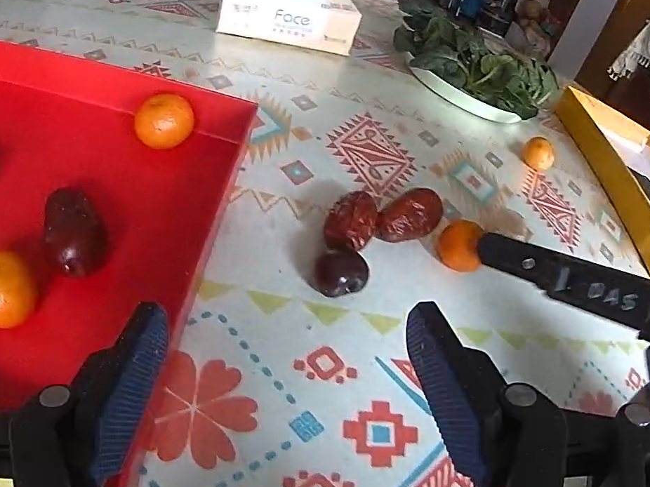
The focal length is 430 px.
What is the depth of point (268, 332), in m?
0.199
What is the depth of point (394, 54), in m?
0.486
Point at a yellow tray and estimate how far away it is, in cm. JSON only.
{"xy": [620, 177], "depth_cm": 38.2}
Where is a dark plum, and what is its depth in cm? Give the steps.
Location: (340, 272)
Edges: (312, 272), (369, 272)
Size in pixels = 369 - 312 = 57 px
Real size ≈ 2.9 cm
Distance from the camera = focal length × real size / size in pixels = 430 × 2.9 / 57 = 21.9 cm
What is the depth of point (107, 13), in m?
0.395
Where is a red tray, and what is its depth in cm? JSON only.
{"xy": [121, 283], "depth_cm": 19.4}
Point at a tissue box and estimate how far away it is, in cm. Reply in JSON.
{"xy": [290, 5], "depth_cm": 38.9}
